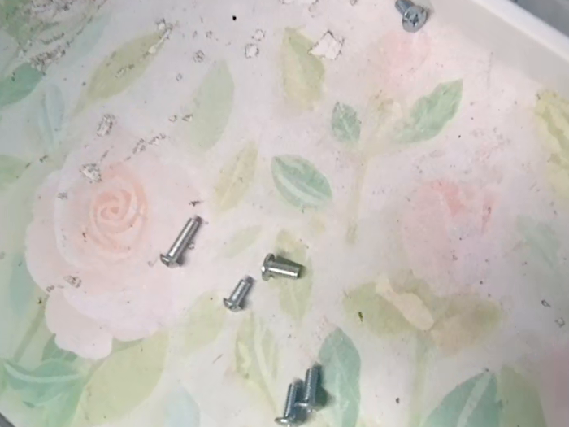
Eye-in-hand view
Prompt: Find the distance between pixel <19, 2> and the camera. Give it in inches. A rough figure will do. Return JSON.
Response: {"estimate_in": 15}

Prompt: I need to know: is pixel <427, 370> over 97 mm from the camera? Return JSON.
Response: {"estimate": true}

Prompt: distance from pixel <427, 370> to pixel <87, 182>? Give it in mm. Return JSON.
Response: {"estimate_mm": 210}

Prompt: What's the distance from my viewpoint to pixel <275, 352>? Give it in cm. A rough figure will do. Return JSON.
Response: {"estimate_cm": 25}

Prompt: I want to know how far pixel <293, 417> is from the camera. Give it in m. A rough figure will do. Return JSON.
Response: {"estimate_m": 0.24}

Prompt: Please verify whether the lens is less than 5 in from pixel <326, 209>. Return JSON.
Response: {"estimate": false}

